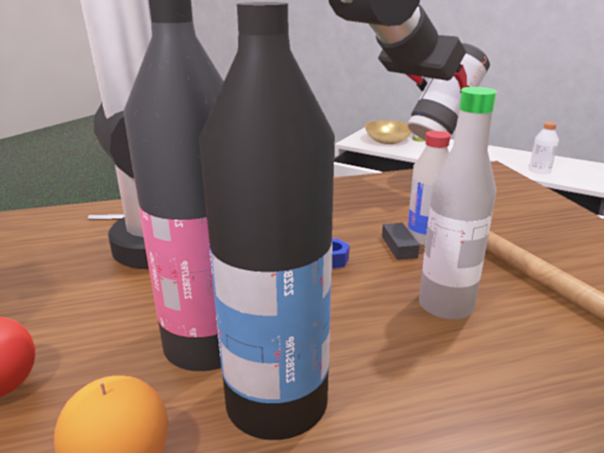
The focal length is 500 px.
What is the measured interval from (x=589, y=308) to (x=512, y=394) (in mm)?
161

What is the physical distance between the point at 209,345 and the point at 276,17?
11.34 inches

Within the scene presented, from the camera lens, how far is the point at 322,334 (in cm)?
37.2

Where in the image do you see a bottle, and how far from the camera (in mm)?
(270, 231), 311 mm

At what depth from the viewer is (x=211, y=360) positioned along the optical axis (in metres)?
0.459

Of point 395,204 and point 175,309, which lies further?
point 395,204

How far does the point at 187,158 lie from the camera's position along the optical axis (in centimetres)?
37.0

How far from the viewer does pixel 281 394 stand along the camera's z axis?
1.223 ft

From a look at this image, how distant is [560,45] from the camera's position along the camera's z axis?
236.9 centimetres

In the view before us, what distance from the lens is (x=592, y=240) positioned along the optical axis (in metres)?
0.683

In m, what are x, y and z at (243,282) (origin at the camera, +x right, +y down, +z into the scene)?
(-0.039, 0.037, 0.331)

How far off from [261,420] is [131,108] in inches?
10.00

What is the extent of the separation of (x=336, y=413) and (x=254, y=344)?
0.115m

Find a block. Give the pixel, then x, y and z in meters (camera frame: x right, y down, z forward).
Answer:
(400, 241), at (0.126, 0.019, 0.642)

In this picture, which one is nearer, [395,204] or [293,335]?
[293,335]

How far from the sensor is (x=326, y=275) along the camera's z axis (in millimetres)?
353

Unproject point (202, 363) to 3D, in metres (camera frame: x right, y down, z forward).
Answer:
(-0.091, 0.125, 0.459)

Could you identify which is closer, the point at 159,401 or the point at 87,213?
the point at 159,401

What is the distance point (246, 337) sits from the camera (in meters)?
0.352

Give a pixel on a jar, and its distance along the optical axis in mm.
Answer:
[446,96], 794 mm
